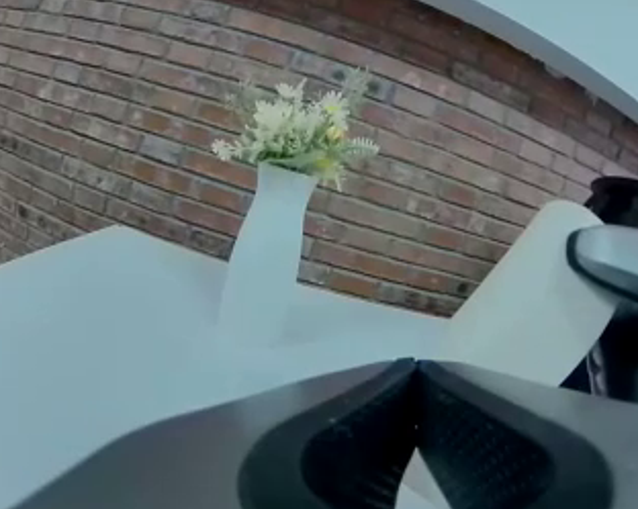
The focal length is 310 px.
Say the depth of pixel column 369, row 78. I need it in centimetres. Digits only.
64.5
delta depth pixel column 358, row 248 vs pixel column 375, row 319 in centimetres? Digits only.
17.4
I want to know how far pixel column 277, row 164 is from the camera. I need it in centimetres. Digits only.
35.3
Distance of pixel column 547, row 140 from the lens in centimetres? Digits only.
63.6
What's the z-distance of pixel column 328, row 287 from the camera in centimetres? Digits only.
79.5
Say the depth of pixel column 230, row 7. I need it in centimetres. Digits only.
62.6
